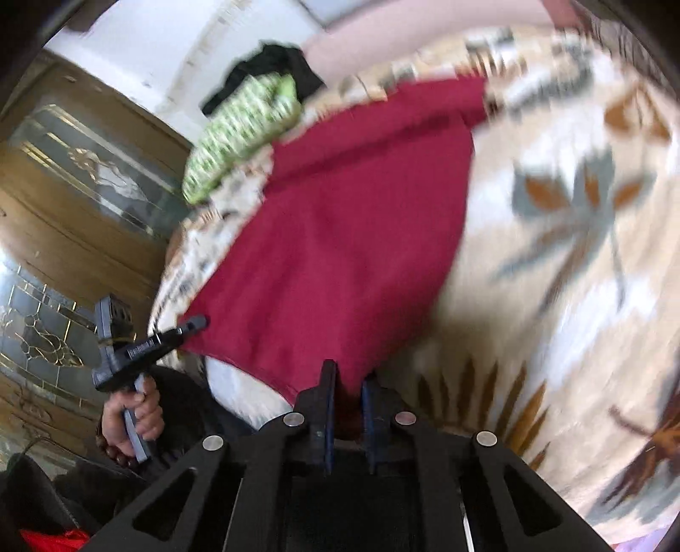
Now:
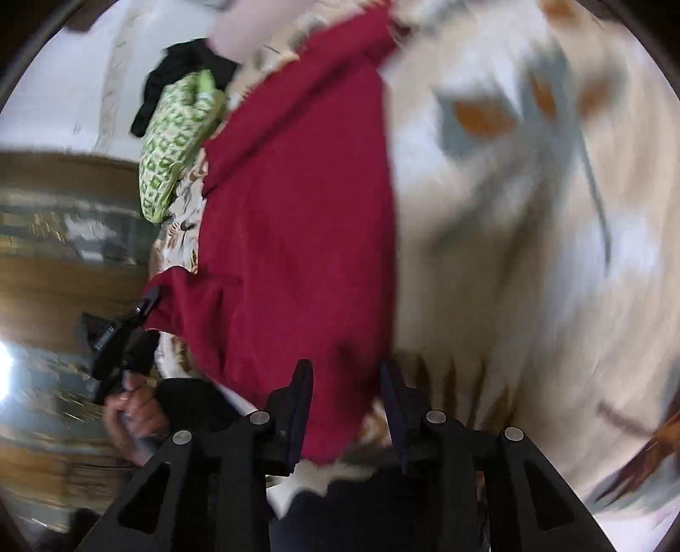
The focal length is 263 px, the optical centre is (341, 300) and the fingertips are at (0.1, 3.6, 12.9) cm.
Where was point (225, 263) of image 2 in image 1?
[269, 258]
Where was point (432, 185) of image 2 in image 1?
[500, 232]
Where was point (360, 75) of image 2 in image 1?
[455, 131]
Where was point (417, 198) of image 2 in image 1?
[487, 239]
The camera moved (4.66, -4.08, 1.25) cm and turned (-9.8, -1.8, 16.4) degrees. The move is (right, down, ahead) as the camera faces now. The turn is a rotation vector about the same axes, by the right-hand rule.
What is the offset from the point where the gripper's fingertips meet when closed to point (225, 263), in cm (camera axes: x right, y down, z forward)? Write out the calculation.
Match in image 1: (269, 258)
Lens distortion: too large to triangulate
Estimated depth ≈ 28.7 cm
Right of the camera ≈ -13.7 cm
Down from the camera ≈ -4.4 cm
From the fingertips = (right, down, depth) - fingertips = (-13.7, -4.4, 28.7) - (0.1, 3.6, 12.9) = (-13.8, -8.0, 15.8) cm
Would the fingertips close on that exact spot? no
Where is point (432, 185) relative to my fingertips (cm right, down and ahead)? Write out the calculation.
Match in image 1: (500, 232)
Lens distortion: too large to triangulate
Estimated depth ≈ 13.0 cm
Right of the camera ≈ 5.1 cm
Down from the camera ≈ -6.4 cm
From the fingertips = (right, down, depth) - fingertips = (5.1, -6.4, 13.0) - (0.1, 3.6, 12.9) = (5.0, -10.0, 0.1) cm
Would the fingertips close on that exact spot? no
